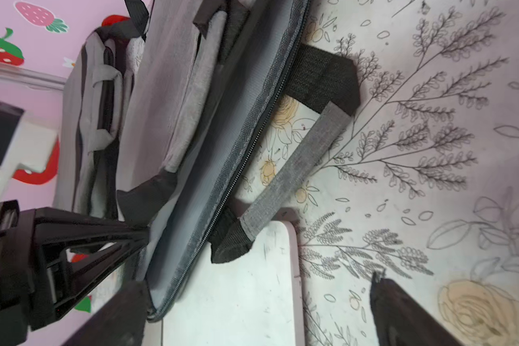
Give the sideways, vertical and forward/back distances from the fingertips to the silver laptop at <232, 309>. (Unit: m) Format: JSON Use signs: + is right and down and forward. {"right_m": -0.022, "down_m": 0.119, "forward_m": 0.076}
